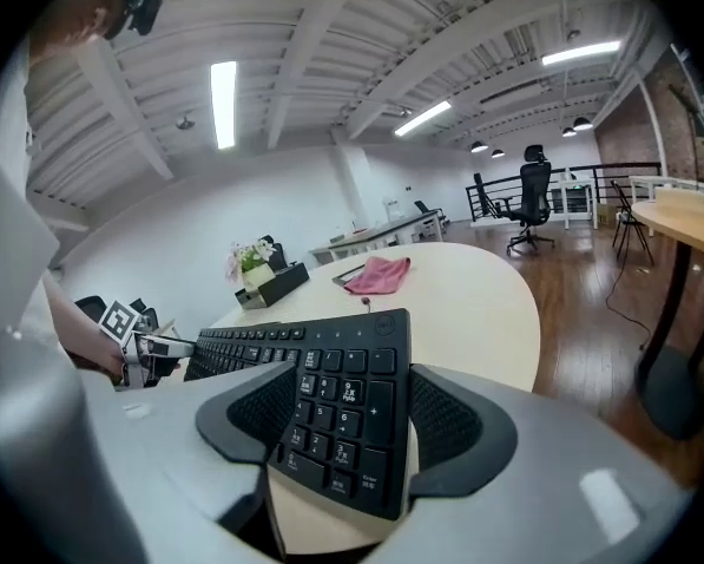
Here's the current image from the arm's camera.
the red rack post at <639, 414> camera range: Can't see any red rack post.
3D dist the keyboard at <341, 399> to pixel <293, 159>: 11.6 ft.
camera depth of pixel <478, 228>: 10.9 ft.
